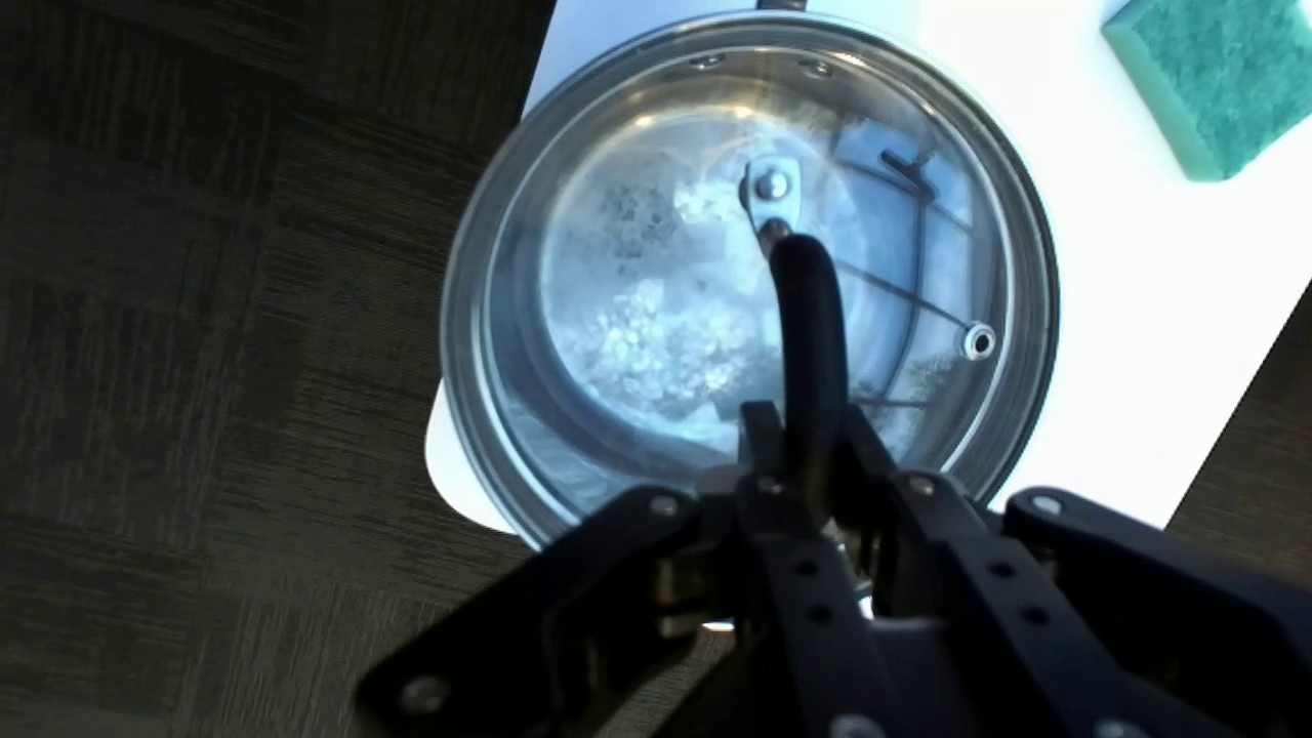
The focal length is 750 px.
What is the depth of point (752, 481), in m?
0.129
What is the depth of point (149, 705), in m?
1.007
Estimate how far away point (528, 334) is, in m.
0.225
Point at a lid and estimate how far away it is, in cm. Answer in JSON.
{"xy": [845, 134], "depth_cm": 21.6}
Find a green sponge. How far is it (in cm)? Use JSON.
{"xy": [1214, 54], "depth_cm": 29.7}
